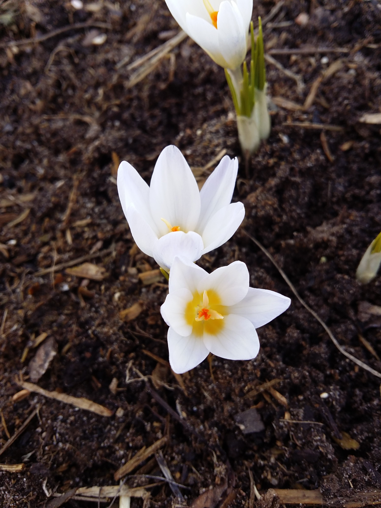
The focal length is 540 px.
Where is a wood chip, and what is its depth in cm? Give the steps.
Location: (68, 399)
Opposite edges: (18, 383), (112, 413)
Apparent size = sqrt((112 - 18)^2 + (413 - 383)^2) = 99 px
True size: about 4.2 cm
Distance = focal length * true size / apparent size = 540 * 4.2 / 99 = 22.9 cm
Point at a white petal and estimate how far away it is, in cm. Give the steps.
Location: (173, 192)
Opposite edges: (168, 147), (181, 230)
Apparent size = sqrt((181 - 168)^2 + (230 - 147)^2) = 84 px
True size: about 3.3 cm
Distance = focal length * true size / apparent size = 540 * 3.3 / 84 = 21.2 cm
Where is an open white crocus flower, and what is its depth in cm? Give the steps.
Location: (215, 314)
Opposite edges: (168, 325), (286, 296)
Apparent size = sqrt((286 - 168)^2 + (325 - 296)^2) = 122 px
True size: about 4.4 cm
Distance = focal length * true size / apparent size = 540 * 4.4 / 122 = 19.5 cm
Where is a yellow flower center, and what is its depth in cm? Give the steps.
Location: (205, 313)
Opposite edges: (201, 335), (205, 290)
Apparent size = sqrt((205 - 201)^2 + (335 - 290)^2) = 45 px
True size: about 1.7 cm
Distance = focal length * true size / apparent size = 540 * 1.7 / 45 = 20.4 cm
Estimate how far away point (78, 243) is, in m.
0.27
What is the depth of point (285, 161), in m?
0.27
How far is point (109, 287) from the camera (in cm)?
25.7
